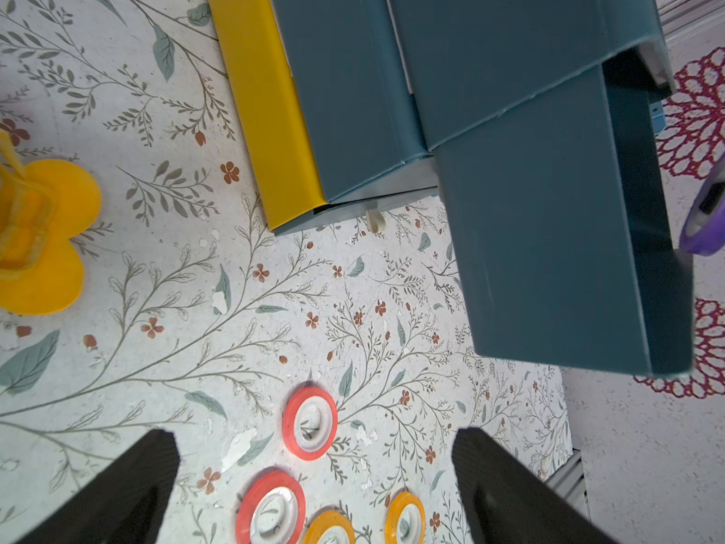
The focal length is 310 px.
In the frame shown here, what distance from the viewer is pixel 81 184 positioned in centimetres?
16.0

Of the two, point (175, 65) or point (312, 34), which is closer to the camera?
point (312, 34)

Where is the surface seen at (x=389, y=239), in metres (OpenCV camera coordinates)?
(0.027, -0.034, 0.355)

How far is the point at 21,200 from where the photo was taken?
13.8 centimetres

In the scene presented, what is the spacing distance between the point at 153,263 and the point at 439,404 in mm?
333

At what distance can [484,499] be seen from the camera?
8.4cm

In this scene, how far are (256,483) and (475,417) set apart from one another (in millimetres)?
317

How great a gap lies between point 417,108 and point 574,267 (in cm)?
8.9

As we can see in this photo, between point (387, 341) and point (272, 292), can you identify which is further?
point (387, 341)

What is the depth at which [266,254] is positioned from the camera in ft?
0.807

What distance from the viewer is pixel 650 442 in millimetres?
659

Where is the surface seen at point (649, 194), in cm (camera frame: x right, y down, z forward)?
(20.0, -5.1, 24.7)

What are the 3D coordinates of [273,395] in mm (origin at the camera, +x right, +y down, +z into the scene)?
(-71, 90, 235)

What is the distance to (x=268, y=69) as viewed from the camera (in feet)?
0.659

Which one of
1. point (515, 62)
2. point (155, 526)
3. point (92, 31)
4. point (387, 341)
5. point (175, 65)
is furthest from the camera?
point (387, 341)

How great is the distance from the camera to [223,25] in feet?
0.742

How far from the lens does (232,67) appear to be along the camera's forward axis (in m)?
0.230

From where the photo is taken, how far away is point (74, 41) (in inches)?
6.78

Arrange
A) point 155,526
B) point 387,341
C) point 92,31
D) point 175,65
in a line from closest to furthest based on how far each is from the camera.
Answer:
point 155,526 < point 92,31 < point 175,65 < point 387,341

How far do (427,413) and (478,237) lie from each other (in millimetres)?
274

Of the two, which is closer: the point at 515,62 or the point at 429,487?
the point at 515,62

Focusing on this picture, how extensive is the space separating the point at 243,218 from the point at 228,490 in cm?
18.4

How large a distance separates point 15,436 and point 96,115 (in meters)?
0.176
